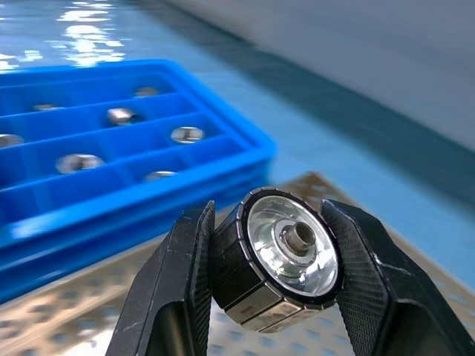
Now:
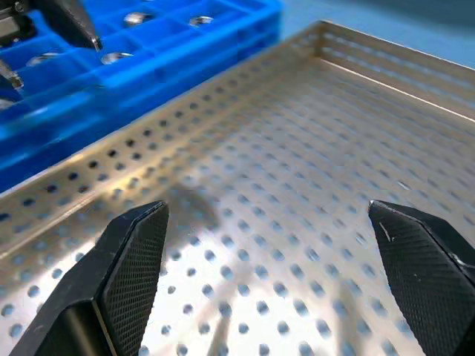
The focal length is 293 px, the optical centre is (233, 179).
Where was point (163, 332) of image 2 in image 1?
out of view
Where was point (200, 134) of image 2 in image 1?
hidden
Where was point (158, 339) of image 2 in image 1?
out of view
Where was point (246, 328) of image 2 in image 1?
out of view
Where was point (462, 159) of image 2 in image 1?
out of view
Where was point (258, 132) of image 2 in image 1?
hidden
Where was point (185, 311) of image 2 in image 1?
out of view
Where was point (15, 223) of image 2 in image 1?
out of view
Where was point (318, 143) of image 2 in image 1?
hidden
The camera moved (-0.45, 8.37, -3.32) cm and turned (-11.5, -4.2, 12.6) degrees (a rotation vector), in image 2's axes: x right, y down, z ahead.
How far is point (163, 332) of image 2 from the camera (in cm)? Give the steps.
Match in image 1: out of view, so can't triangulate
Estimated depth: about 15.9 cm
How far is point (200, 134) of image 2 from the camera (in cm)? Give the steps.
Match in image 1: hidden, so can't triangulate
Estimated depth: about 25.7 cm
